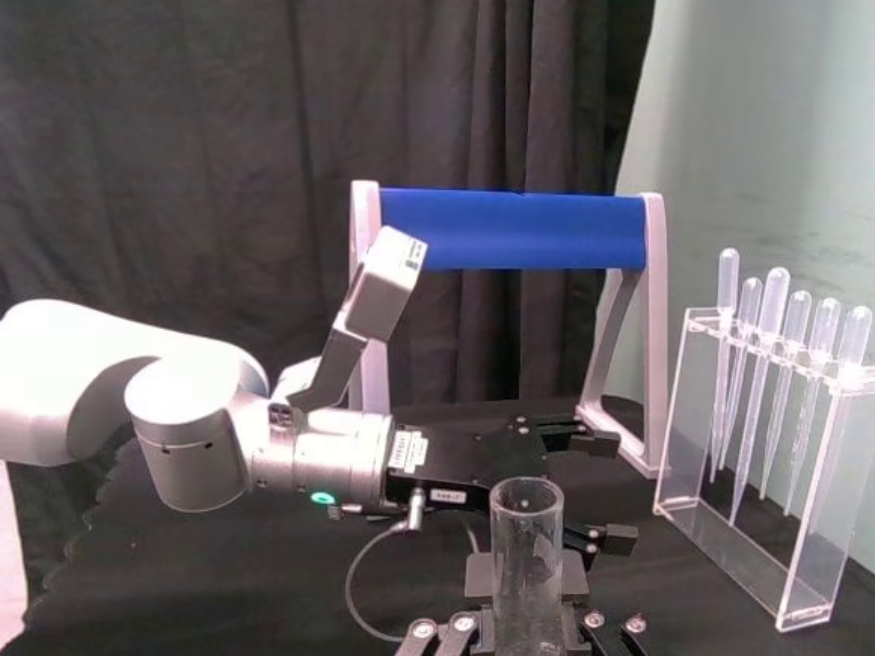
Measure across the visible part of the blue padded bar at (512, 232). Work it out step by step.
True size ≈ 6.7 cm
Endpoints: (512, 193), (512, 269)
Size in pixels = 269 − 193 = 76 px
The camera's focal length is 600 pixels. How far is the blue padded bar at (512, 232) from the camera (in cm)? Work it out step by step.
Depth = focal length × true size / size in pixels = 600 × 6.7 / 76 = 52.9 cm
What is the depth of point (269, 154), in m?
1.085
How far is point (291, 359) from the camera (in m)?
1.205
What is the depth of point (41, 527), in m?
1.159
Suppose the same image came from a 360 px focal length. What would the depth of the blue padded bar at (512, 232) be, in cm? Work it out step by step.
Depth = focal length × true size / size in pixels = 360 × 6.7 / 76 = 31.7 cm
